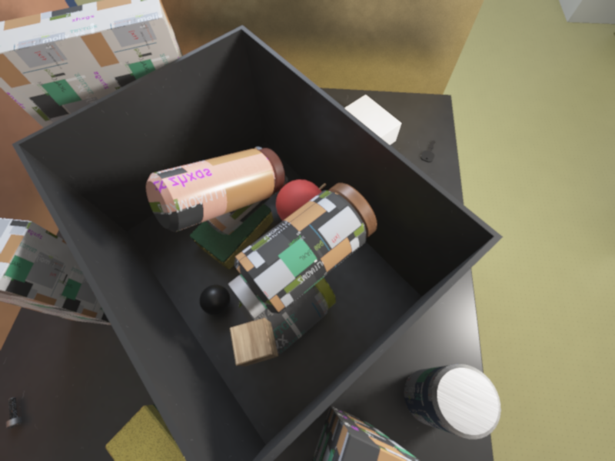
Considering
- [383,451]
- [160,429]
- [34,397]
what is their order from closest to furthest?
[383,451]
[160,429]
[34,397]

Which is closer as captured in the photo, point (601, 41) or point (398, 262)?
point (398, 262)

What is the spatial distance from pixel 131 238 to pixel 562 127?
1942mm

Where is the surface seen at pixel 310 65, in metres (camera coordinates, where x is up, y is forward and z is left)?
(0.366, 0.718, -0.006)

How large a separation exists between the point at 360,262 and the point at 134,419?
364mm

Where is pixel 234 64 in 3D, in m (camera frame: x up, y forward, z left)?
(0.231, 0.449, 0.102)

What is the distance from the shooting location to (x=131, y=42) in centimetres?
36.7

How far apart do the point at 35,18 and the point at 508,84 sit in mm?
2014

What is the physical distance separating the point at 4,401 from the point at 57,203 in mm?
322

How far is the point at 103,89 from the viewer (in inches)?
15.86

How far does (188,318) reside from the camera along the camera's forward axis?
1.558 feet

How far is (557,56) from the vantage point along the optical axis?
5.945ft

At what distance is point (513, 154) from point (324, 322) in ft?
4.950

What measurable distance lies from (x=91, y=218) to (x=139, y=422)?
0.846ft

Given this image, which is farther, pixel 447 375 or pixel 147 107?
pixel 147 107

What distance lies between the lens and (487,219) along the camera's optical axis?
1.385 metres

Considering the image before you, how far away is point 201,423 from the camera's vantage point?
270 mm

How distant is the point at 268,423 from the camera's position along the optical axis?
41.5 cm

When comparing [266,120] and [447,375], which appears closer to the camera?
[447,375]

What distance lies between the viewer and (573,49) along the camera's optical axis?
183.4cm

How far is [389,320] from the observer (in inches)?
18.37

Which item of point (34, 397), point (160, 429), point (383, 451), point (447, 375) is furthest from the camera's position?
point (34, 397)

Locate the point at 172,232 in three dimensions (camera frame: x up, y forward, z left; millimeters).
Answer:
(-3, 537, 224)
